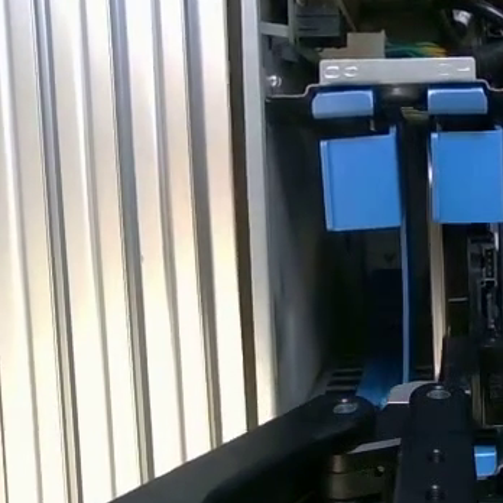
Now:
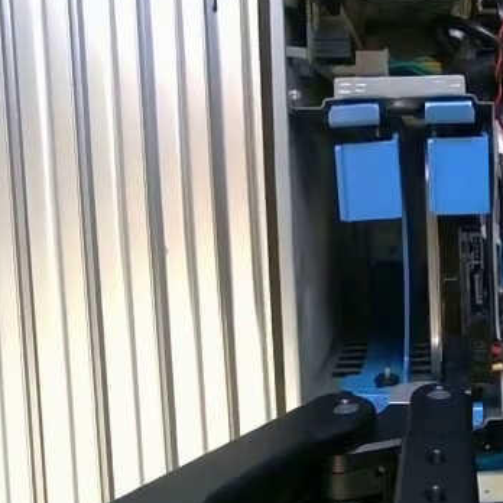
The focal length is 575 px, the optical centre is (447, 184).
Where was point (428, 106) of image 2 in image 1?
[432, 93]
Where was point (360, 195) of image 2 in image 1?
[350, 198]
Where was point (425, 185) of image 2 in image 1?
[428, 188]
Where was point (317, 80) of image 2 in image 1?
[302, 65]
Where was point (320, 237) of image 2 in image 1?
[306, 247]
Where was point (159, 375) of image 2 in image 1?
[134, 394]
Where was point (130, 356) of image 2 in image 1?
[102, 373]
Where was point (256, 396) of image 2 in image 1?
[241, 418]
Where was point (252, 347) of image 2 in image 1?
[236, 364]
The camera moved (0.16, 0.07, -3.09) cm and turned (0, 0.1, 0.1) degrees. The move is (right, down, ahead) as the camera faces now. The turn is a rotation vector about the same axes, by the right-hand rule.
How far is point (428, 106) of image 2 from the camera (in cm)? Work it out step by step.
Same point in image 1: (432, 93)
Lens distortion: small
Without the rotation = (432, 93) rotated by (0, -0.1, -0.1) degrees = (431, 93)
Parallax in y = 93 - 106 = -13 px
Pixels from centre = 93 - 184 = -91 px
Depth = (focal length · move down - pixels from centre · move ahead) / parallax = (575 · 0.07 - (-91) · (-3.09)) / (-13) = (40.25 - 281.19) / (-13) = -240.94 / (-13) = 18.5 cm
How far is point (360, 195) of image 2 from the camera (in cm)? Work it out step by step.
Same point in image 1: (350, 198)
Lens distortion: small
Without the rotation = (350, 198) rotated by (0, -0.1, -0.1) degrees = (349, 198)
Parallax in x = 349 - 360 = -11 px
Pixels from centre = 349 - 447 = -98 px
Depth = (focal length · move right - pixels from centre · move ahead) / parallax = (575 · 0.16 - (-98) · (-3.09)) / (-11) = (92 - 302.82) / (-11) = -210.82 / (-11) = 19.2 cm
